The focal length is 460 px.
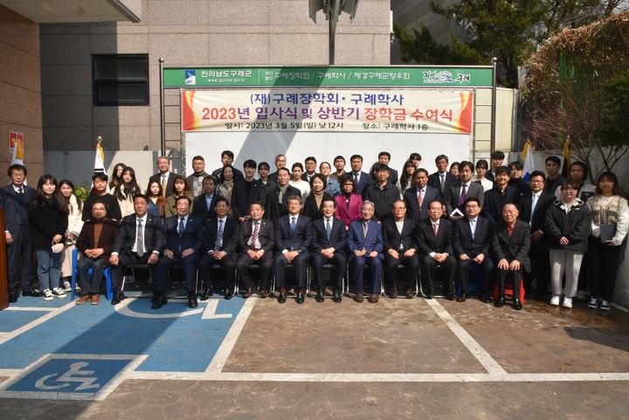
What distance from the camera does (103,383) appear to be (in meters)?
3.59

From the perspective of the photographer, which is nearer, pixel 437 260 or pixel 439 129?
pixel 437 260

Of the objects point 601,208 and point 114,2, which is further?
point 114,2

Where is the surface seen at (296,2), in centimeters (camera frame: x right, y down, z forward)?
(-42, -492, 1088)

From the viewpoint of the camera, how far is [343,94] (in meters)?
7.89

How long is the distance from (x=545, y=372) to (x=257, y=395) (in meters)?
2.38

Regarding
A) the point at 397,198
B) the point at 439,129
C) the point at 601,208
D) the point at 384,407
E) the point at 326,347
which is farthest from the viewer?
the point at 439,129

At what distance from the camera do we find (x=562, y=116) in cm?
980

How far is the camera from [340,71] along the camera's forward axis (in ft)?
25.6

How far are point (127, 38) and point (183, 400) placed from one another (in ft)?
32.7

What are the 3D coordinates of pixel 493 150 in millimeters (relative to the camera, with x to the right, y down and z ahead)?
(3100, -1038, 7957)

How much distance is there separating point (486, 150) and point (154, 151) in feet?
23.9

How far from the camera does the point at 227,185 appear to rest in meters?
7.18

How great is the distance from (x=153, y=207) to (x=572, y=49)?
9.67 m

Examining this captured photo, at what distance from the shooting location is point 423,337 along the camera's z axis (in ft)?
15.2

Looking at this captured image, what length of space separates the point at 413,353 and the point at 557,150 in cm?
793

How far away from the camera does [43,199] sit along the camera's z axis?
6020 millimetres

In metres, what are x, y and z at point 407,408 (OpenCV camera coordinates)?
(0.66, 1.40, 3.23)

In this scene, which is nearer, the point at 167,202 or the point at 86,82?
the point at 167,202

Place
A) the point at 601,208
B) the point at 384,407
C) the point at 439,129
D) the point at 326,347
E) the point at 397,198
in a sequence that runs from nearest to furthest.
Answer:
the point at 384,407
the point at 326,347
the point at 601,208
the point at 397,198
the point at 439,129

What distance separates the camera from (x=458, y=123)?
313 inches

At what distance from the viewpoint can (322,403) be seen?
329 cm

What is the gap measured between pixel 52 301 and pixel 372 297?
4.16m
